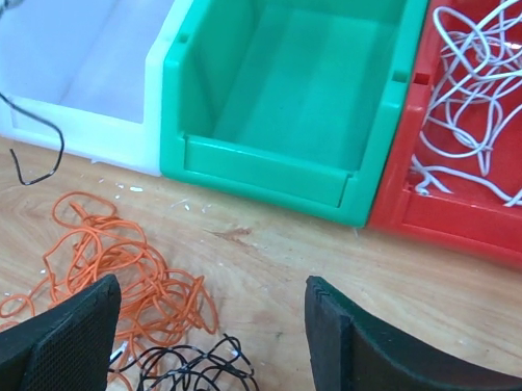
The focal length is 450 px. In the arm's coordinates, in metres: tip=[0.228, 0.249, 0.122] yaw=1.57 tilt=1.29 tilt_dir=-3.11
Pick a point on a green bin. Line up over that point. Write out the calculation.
Green bin: at (288, 61)
Going straight down, the gripper lands at: (246, 346)
Gap right in the image: about 0.034 m
Gap up in the image: about 0.195 m
Image right, in the arm's axes = (cos(yaw), sin(yaw)) = (cos(1.57), sin(1.57)) = (0.001, 1.000)
Image up, in the arm's axes = (-sin(yaw), cos(yaw)) = (-1.000, 0.001)
Move = gap right * image right + gap up * image up = 0.034 * (0.001, 1.000) + 0.195 * (-1.000, 0.001) = (-0.195, 0.034) m
New position = tip + move = (0.228, 0.249) + (-0.195, 0.034) = (0.033, 0.283) m
Distance to move = sqrt((-0.195)^2 + 0.034^2) = 0.198 m
Lined up already (within 0.02 m)? 0.198 >= 0.02, so no
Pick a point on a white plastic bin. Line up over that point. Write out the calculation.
White plastic bin: at (77, 48)
Going straight down, the gripper lands at: (246, 346)
Gap right in the image: about -0.120 m
Gap up in the image: about 0.214 m
Image right, in the arm's axes = (cos(yaw), sin(yaw)) = (cos(1.57), sin(1.57)) = (0.001, 1.000)
Image up, in the arm's axes = (-sin(yaw), cos(yaw)) = (-1.000, 0.001)
Move = gap right * image right + gap up * image up = -0.120 * (0.001, 1.000) + 0.214 * (-1.000, 0.001) = (-0.214, -0.120) m
New position = tip + move = (0.228, 0.249) + (-0.214, -0.120) = (0.014, 0.129) m
Distance to move = sqrt((-0.214)^2 + (-0.120)^2) = 0.245 m
Lined up already (within 0.02 m)? 0.245 >= 0.02, so no
